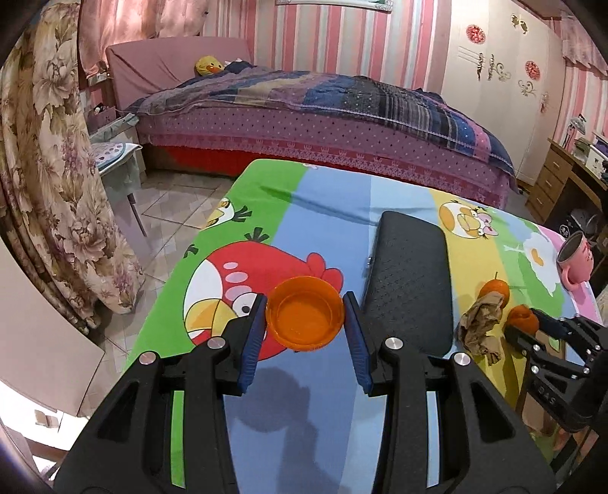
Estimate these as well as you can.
How much is the distance from the point at <158, 132> to the point at <415, 227>? In mm, please. Digits only.
1396
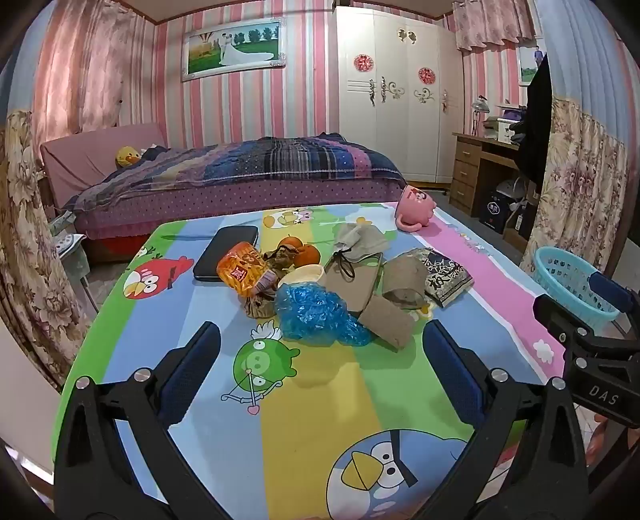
How much is the distance from the point at <416, 159> to the point at <398, 191>? In mm, please. Digits only.
1675
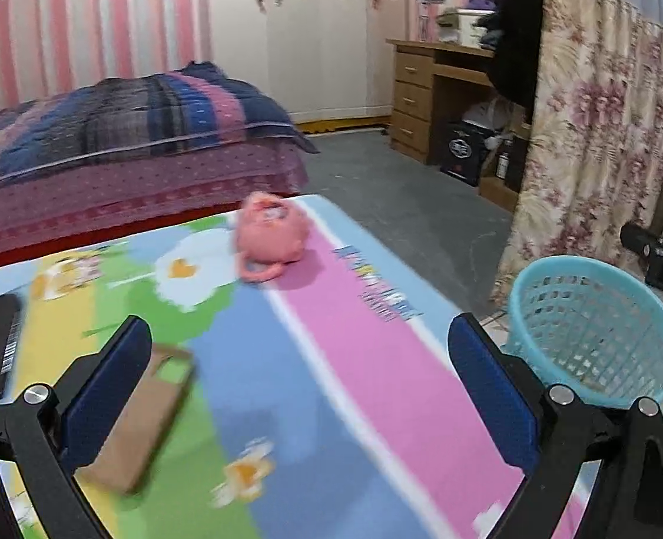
How much is the distance from the point at <194, 60> to the point at <462, 7>? In mm, please. Digits only.
2074
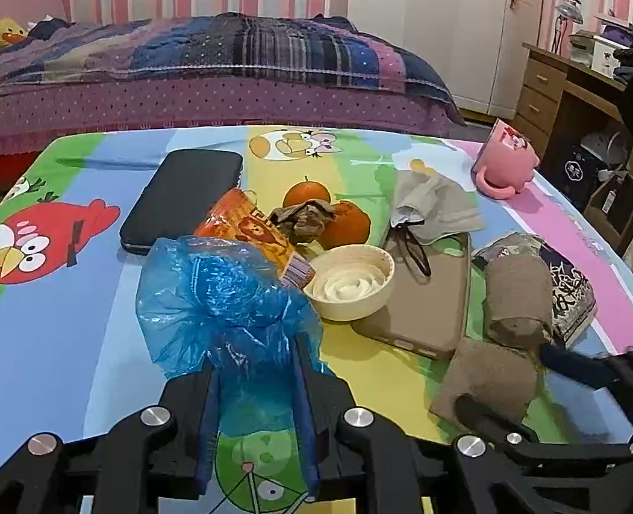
How much is the distance from the point at <458, 200> to the point at <515, 310>? In mm, please. Digits only.
134
